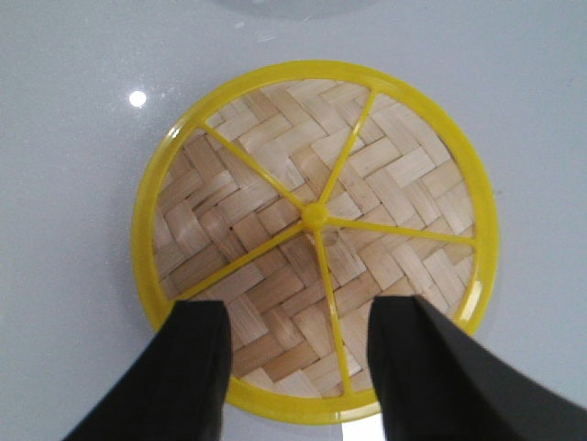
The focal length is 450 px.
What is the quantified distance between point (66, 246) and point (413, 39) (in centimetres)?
27.0

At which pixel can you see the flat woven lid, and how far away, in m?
(316,235), 0.248 m

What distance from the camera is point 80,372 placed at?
0.27 metres

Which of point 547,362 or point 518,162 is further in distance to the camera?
point 518,162

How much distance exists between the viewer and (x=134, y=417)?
2.85 inches

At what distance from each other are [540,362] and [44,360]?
29.8 centimetres

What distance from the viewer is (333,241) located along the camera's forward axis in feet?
0.82

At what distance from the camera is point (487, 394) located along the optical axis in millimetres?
71

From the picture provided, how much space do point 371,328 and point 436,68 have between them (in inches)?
9.82

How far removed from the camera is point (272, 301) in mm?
249

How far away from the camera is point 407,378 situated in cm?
8.5

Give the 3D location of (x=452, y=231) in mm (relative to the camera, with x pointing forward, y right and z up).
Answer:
(263, 94, -13)

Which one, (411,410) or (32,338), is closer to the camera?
(411,410)

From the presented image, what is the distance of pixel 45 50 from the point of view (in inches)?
12.51

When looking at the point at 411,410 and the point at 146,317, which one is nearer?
the point at 411,410

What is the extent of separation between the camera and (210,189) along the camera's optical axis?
26.5 centimetres

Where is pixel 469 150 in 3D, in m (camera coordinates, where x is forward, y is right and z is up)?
(0.278, 0.109, 0.037)

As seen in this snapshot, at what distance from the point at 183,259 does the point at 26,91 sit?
17.0 centimetres
